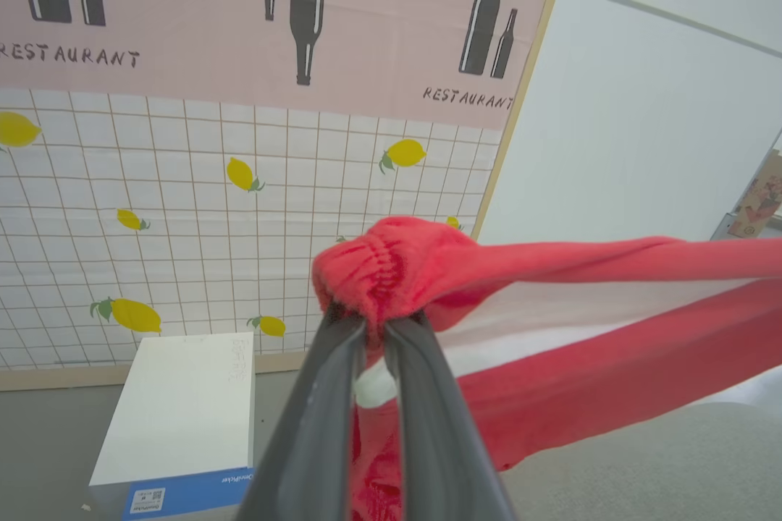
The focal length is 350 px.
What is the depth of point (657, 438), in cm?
42.4
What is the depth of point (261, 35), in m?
0.48
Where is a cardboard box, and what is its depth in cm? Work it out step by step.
Location: (174, 467)
Edges: (109, 426), (252, 426)
Apparent span = 252 - 109 = 143 px
Real span ~ 22.9 cm
Distance from the camera = focal length * real span / apparent span = 350 * 22.9 / 143 = 56.0 cm
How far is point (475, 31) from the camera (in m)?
0.55
